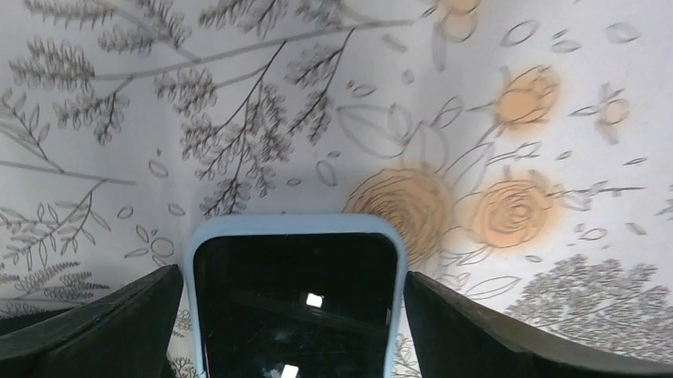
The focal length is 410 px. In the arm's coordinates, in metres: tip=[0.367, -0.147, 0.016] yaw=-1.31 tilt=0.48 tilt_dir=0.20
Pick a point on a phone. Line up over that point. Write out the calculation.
Phone: pixel (296, 291)
Where the gripper would land: (287, 280)
Gap right in the picture ≈ 0.003 m
Gap up in the picture ≈ -0.002 m
Picture right, in the arm's axes = (cos(yaw), sin(yaw)) = (cos(-1.31), sin(-1.31)) = (0.258, -0.966)
Picture up, in the arm's axes = (-sin(yaw), cos(yaw)) = (0.966, 0.258)
Move = gap right × picture right + gap up × picture up = 0.003 × (0.258, -0.966) + (-0.002) × (0.966, 0.258) = (-0.001, -0.003) m
Goal = tip + move = (0.367, -0.147) + (-0.001, -0.003) = (0.366, -0.150) m
Distance to move = √((-0.001)² + (-0.003)²) = 0.003 m
Lined up to begin with (within 0.02 m)? 0.003 < 0.02, so yes
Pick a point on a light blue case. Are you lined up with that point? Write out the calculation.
Light blue case: pixel (237, 225)
Where the gripper would land: (287, 280)
Gap right in the picture ≈ -0.017 m
Gap up in the picture ≈ 0.022 m
Picture right, in the arm's axes = (cos(yaw), sin(yaw)) = (cos(-1.31), sin(-1.31)) = (0.258, -0.966)
Picture up, in the arm's axes = (-sin(yaw), cos(yaw)) = (0.966, 0.258)
Move = gap right × picture right + gap up × picture up = -0.017 × (0.258, -0.966) + 0.022 × (0.966, 0.258) = (0.017, 0.022) m
Goal = tip + move = (0.367, -0.147) + (0.017, 0.022) = (0.384, -0.125) m
Distance to move = √(0.017² + 0.022²) = 0.028 m
Lined up (within 0.02 m)? 0.028 ≥ 0.02, so no
